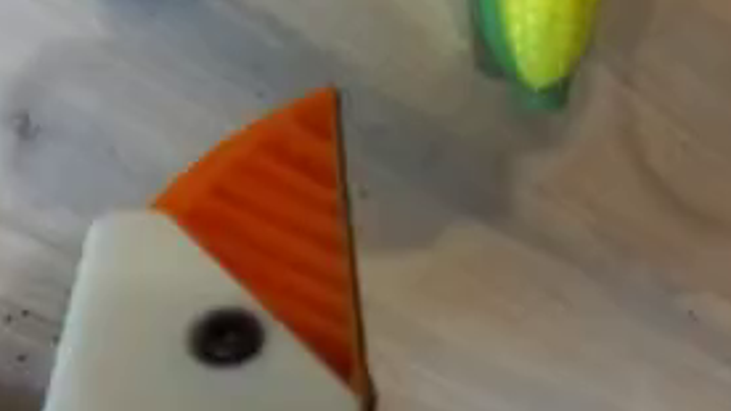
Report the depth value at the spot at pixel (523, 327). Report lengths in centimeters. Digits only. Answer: 35.3
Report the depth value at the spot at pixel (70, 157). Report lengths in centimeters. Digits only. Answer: 28.0
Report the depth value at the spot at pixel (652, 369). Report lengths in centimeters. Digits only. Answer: 37.8
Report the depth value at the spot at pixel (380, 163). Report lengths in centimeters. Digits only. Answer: 31.5
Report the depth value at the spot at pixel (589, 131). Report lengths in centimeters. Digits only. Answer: 34.1
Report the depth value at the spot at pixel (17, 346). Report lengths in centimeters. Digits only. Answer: 29.0
